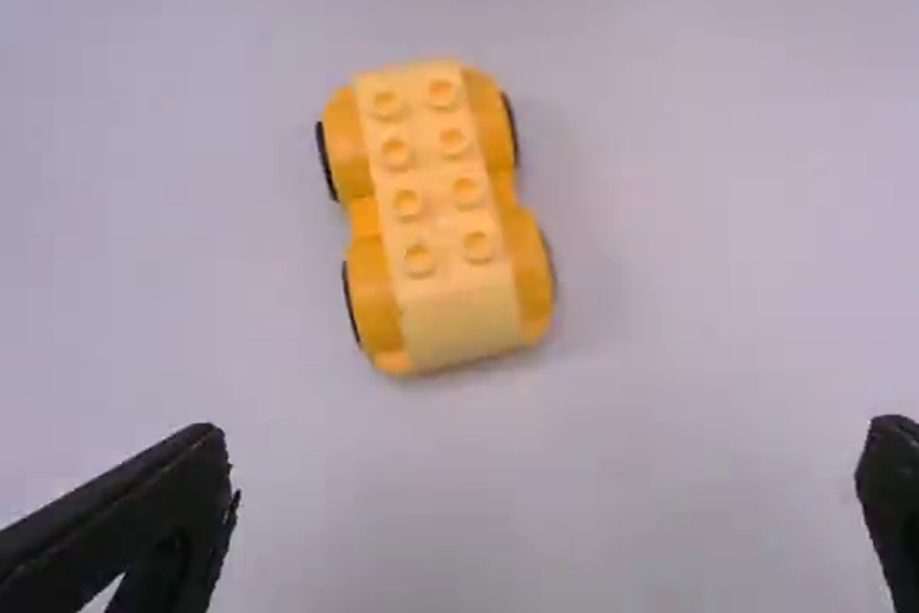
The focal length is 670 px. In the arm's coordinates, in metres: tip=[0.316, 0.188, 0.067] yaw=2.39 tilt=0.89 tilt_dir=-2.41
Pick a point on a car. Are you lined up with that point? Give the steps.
Car: at (432, 198)
Going straight down, the gripper lands at: (509, 488)
Gap right in the picture ~ -0.025 m
Gap up in the picture ~ 0.072 m
Picture right, in the arm's axes = (cos(yaw), sin(yaw)) = (cos(2.39), sin(2.39)) = (-0.731, 0.683)
Picture up, in the arm's axes = (-sin(yaw), cos(yaw)) = (-0.683, -0.731)
Move = gap right * picture right + gap up * picture up = -0.025 * (-0.731, 0.683) + 0.072 * (-0.683, -0.731) = (-0.031, -0.070) m
Target = tip + move = (0.316, 0.188) + (-0.031, -0.070) = (0.285, 0.118) m
Distance to move = sqrt((-0.031)**2 + (-0.070)**2) = 0.077 m
Lined up (within 0.02 m)? 0.077 >= 0.02, so no
